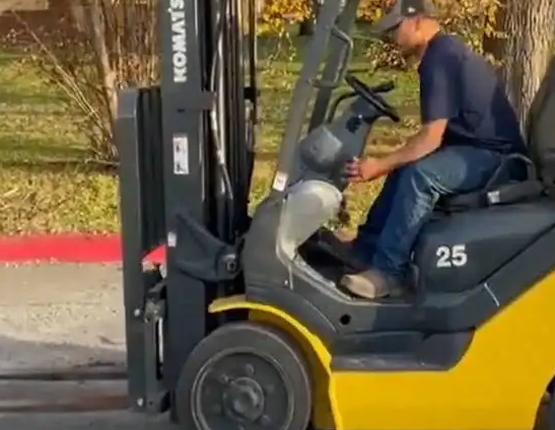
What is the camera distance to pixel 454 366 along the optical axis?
19.2 ft

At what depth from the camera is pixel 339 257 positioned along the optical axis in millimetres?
6399

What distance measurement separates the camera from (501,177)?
6.12 metres

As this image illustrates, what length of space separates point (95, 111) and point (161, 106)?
7.37 metres

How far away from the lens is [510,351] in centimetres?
583

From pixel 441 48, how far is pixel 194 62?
3.42 ft

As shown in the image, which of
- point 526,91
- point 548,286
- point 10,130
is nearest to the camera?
point 548,286

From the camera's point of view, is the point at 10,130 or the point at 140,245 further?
the point at 10,130

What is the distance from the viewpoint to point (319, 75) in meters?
5.79

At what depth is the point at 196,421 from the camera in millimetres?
6035

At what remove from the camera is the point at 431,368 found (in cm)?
586

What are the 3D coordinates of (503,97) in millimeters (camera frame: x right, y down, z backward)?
(960, -497, -6121)

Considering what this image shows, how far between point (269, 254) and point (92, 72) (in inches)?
305

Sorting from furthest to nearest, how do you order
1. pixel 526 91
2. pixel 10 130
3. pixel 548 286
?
pixel 10 130, pixel 526 91, pixel 548 286

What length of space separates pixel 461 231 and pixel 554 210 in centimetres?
39

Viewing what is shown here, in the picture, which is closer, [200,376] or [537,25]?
[200,376]

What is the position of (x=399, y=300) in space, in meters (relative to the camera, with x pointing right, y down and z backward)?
(0.51, 0.36, -6.03)

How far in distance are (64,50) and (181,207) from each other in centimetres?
775

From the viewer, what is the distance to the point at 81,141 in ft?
51.4

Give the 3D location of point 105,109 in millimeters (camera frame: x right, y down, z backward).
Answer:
(-1573, -969, -13324)

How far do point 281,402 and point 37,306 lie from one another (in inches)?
142

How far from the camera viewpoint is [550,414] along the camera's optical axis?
596 centimetres
